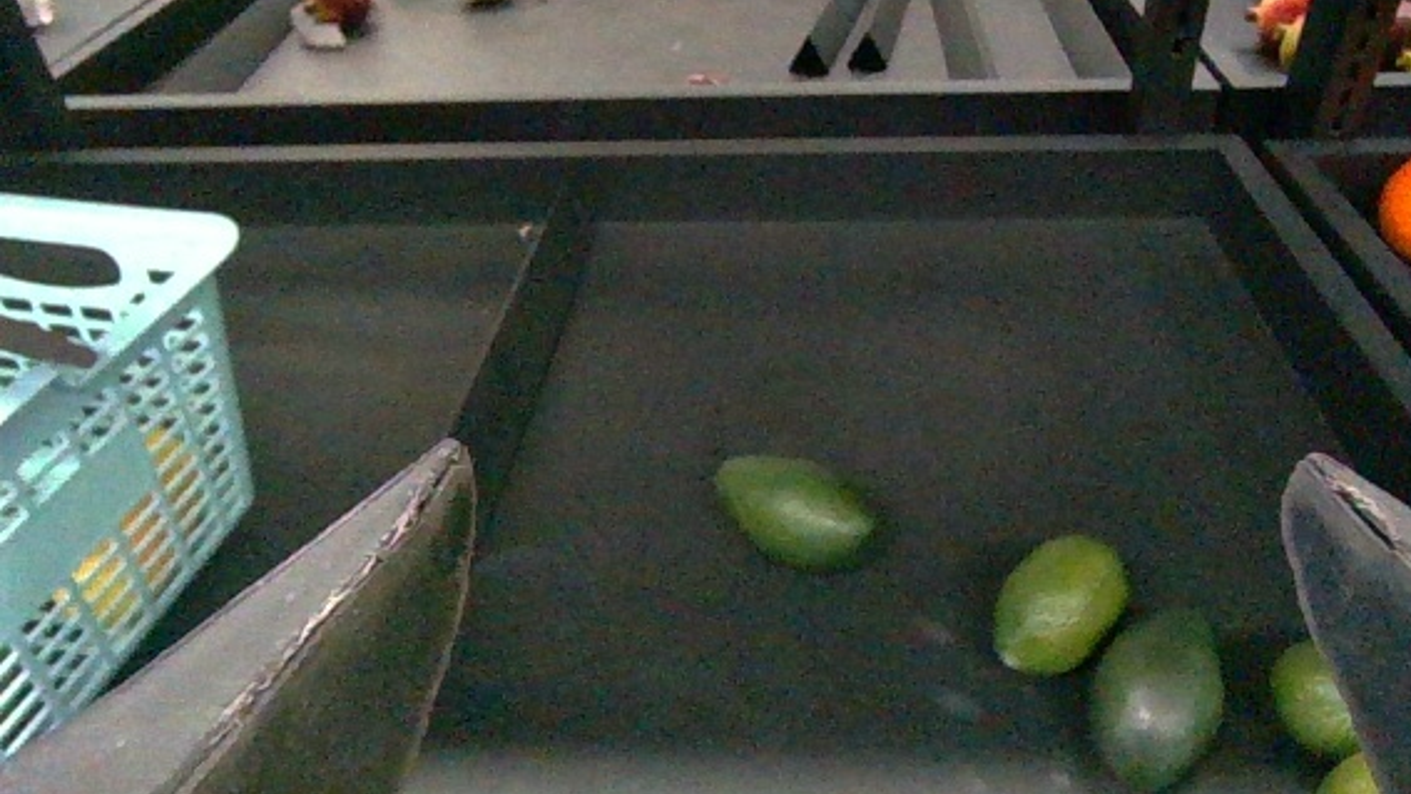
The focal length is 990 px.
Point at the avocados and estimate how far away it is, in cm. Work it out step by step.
Pixel: (797, 509)
Edge pixels: (733, 458), (852, 560)
Size in pixels = sqrt((852 - 733)^2 + (560 - 458)^2) = 157 px
Physical size ≈ 9.3 cm
Distance = focal length * physical size / size in pixels = 990 * 9.3 / 157 = 58.6 cm
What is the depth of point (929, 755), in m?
0.48
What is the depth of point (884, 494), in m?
0.62
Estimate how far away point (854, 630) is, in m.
0.54
